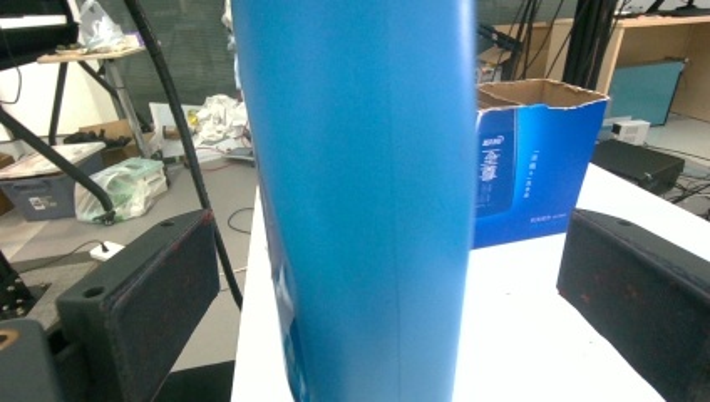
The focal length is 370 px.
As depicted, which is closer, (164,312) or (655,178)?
(164,312)

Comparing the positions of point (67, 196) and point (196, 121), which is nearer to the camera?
point (67, 196)

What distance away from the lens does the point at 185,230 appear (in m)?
0.078

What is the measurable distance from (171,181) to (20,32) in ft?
3.924

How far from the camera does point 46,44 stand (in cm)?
232.4

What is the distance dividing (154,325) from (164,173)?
114.97 inches

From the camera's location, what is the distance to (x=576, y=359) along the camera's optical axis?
0.323 m

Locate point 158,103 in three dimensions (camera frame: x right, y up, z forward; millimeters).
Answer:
(-1718, 855, 3173)

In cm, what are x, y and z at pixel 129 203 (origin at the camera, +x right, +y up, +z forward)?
(-143.2, -1.8, 231.0)

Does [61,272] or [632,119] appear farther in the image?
[632,119]

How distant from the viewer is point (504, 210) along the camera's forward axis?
45.6 cm

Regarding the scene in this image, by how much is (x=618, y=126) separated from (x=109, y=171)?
3.321 m

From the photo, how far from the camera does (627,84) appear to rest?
2.439 metres

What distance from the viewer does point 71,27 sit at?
2526 mm

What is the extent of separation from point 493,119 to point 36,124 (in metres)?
3.701

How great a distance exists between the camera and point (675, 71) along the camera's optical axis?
8.035 feet

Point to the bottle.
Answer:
[360,201]

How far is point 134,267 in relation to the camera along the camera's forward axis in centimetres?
6.5
